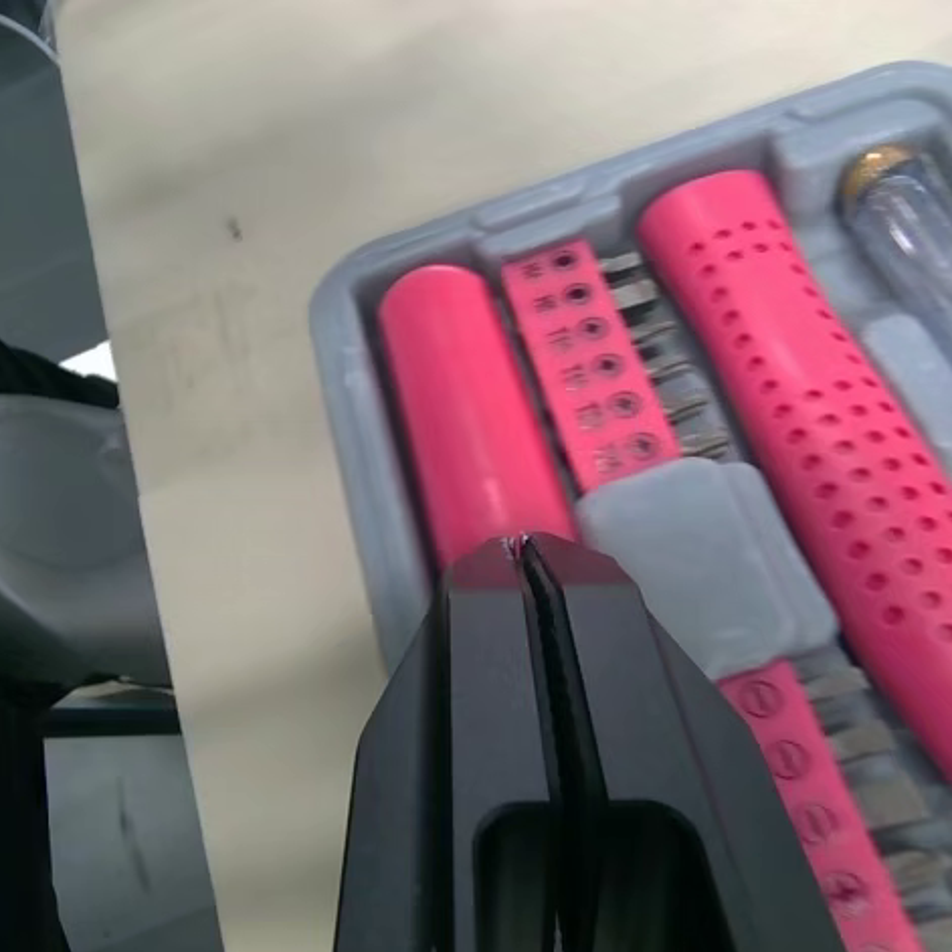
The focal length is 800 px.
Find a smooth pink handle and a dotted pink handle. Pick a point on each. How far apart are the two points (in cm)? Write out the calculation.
Smooth pink handle: pixel (484, 463), depth ≈ 11.7 cm
Dotted pink handle: pixel (936, 625), depth ≈ 9.9 cm
Offset in the image plane ≈ 6.0 cm
Depth offset = 11.7 − 9.9 = 1.8 cm
Distance = √(offset in the image plane² + depth offset²) = √(6.0² + 1.8²) = 6.3 cm
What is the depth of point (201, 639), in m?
0.14
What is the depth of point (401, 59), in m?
0.20
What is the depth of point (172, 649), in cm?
14.3
